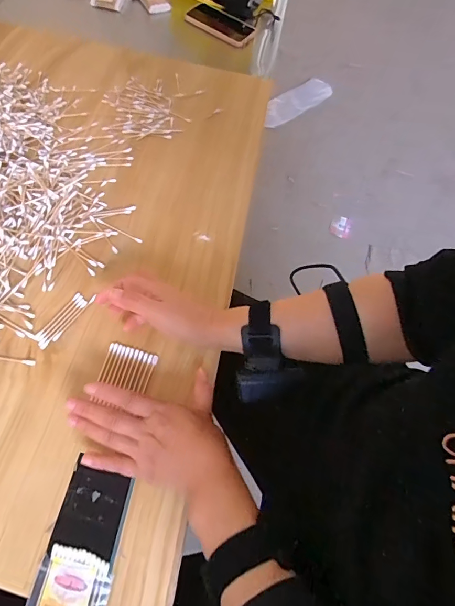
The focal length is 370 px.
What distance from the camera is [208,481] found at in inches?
13.50

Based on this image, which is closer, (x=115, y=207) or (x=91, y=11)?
(x=115, y=207)

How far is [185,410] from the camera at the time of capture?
38.1 centimetres

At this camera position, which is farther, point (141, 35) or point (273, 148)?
point (273, 148)

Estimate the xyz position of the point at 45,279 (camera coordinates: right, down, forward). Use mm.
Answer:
(-229, -33, 439)

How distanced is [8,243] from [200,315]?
0.855 feet

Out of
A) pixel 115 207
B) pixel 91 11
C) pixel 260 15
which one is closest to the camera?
pixel 115 207

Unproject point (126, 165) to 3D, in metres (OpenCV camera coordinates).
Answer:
(-0.158, -0.219, 0.532)

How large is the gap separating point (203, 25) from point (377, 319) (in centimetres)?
82.1

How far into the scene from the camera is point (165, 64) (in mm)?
626

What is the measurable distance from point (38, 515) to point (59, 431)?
71 millimetres

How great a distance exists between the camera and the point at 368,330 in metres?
0.364

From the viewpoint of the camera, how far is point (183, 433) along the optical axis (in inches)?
14.52

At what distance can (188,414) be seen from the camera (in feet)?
1.242

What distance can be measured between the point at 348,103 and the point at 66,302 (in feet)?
5.215

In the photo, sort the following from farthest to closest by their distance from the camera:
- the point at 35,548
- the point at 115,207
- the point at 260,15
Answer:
the point at 260,15, the point at 115,207, the point at 35,548

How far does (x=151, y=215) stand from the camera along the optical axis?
0.514m

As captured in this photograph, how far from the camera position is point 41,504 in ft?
1.227

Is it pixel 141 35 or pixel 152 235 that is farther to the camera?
pixel 141 35

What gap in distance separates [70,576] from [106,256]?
0.319 metres

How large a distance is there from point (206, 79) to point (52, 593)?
73.0cm

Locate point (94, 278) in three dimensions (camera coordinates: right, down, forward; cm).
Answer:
(-17.2, -3.6, 45.4)

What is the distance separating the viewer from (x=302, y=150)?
1371 mm
